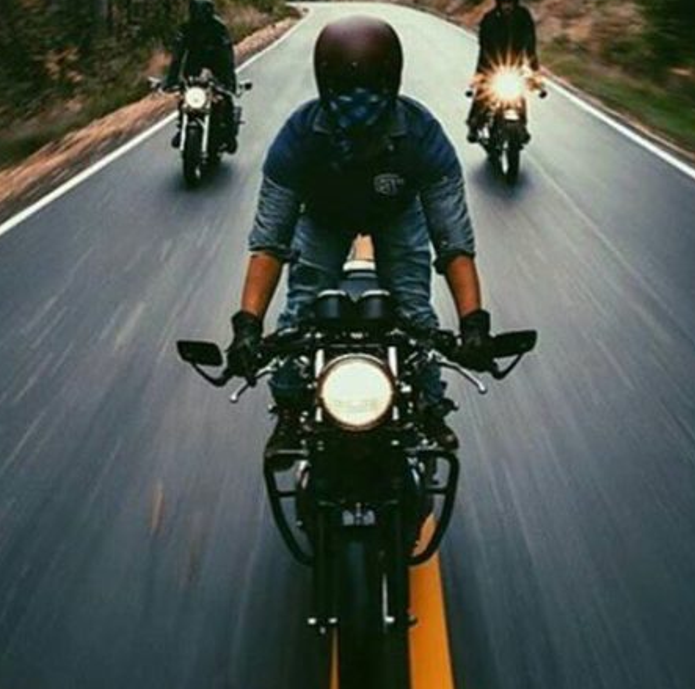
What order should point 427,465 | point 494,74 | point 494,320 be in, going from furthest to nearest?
point 494,74, point 494,320, point 427,465

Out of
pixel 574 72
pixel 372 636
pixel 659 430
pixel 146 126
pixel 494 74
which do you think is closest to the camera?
pixel 372 636

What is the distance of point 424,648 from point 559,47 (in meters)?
24.9

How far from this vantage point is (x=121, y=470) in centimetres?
499

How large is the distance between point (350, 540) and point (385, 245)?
1.30m

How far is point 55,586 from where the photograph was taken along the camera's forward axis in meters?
4.06

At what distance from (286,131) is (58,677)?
6.61ft

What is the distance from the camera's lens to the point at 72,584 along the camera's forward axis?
4.07 metres

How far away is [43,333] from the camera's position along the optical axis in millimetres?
6809

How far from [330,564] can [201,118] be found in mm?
8879

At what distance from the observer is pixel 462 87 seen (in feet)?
63.3

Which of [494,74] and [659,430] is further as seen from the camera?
[494,74]

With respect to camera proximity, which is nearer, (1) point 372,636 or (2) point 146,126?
(1) point 372,636

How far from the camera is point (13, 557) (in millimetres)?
4250

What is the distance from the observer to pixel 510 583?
159 inches

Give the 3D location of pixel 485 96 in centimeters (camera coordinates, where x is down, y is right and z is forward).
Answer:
(-280, 156, 1152)

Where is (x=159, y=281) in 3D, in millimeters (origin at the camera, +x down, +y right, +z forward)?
(-484, -1447, 7927)

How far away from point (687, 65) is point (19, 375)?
15.4m

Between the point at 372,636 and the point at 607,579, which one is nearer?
the point at 372,636

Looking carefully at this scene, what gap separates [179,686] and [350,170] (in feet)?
5.99

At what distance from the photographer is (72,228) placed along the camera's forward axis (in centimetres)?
951

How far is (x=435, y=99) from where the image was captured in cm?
1746

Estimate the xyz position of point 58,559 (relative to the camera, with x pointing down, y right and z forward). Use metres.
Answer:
(0.86, -1.17, 4.24)
